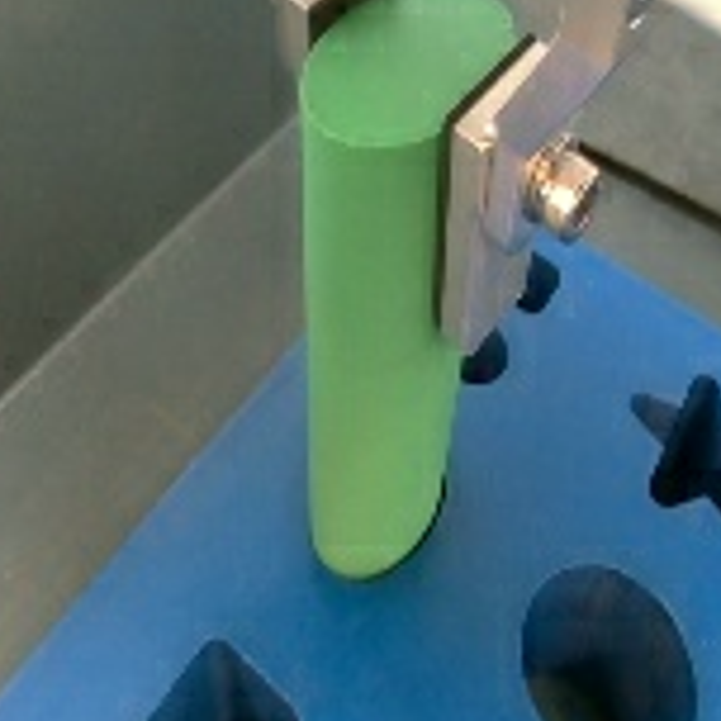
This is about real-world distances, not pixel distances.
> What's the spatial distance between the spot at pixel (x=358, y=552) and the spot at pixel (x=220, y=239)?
The distance is about 172mm.
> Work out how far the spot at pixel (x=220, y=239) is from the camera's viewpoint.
It's roughly 316mm from the lens.
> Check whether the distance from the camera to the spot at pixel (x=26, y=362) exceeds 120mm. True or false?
true
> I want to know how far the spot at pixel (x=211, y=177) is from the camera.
About 331mm.
